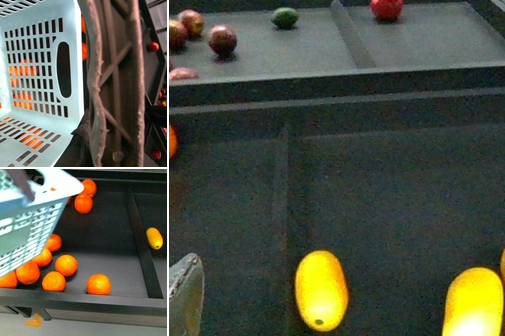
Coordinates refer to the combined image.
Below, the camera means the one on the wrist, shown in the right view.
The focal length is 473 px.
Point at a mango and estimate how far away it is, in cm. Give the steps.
Location: (322, 288)
Edges: (295, 291), (348, 291)
Span in pixels = 348 − 295 = 53 px
True span ≈ 6.4 cm
Depth = focal length × true span / span in pixels = 473 × 6.4 / 53 = 57.1 cm
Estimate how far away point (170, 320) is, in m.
0.083
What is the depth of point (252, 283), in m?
0.619
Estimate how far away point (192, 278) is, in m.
0.091
